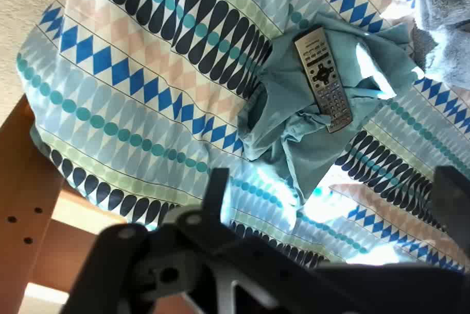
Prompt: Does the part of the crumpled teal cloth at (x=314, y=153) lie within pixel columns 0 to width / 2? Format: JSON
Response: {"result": "no"}

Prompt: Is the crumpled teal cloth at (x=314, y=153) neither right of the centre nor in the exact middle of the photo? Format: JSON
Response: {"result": "no"}

